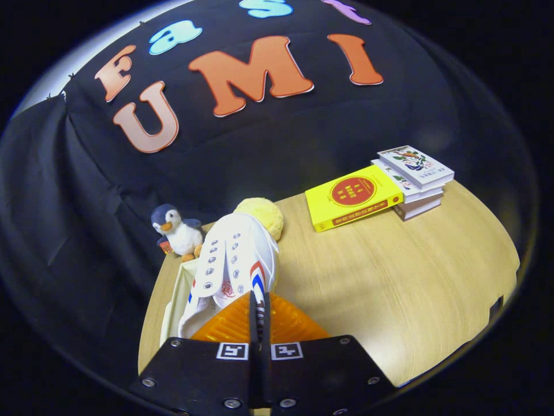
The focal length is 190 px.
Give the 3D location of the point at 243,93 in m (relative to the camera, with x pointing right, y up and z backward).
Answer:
(-0.103, 0.448, -0.528)

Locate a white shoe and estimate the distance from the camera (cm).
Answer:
[230,260], 16.6 cm

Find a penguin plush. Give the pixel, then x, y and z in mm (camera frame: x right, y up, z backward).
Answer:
[178, 231], at (-324, -87, -562)

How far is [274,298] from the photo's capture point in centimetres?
12.4

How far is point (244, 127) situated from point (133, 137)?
1.689ft

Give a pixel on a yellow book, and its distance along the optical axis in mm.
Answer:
[351,196], 512 mm

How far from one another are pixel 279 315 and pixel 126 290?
1.106 metres

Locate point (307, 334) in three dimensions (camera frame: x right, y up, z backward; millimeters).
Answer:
(18, -77, -79)

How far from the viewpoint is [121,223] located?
0.757m

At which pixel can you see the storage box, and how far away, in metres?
(174, 303), 0.261 metres

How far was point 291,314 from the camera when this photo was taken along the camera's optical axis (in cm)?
10.3

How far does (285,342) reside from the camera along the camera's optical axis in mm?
73

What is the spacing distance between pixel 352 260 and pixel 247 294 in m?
0.349

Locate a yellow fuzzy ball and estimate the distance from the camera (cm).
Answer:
(265,214), 49.0 cm

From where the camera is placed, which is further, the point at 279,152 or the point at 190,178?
the point at 190,178

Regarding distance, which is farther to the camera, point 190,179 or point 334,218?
point 190,179

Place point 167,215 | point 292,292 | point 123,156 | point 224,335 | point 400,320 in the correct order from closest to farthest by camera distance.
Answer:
point 224,335 → point 400,320 → point 292,292 → point 167,215 → point 123,156

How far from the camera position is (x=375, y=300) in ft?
0.987

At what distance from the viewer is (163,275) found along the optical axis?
57.8 cm

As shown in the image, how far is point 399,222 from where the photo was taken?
441 millimetres

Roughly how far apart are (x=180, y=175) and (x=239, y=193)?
0.281m

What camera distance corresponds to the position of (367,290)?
32.8 cm
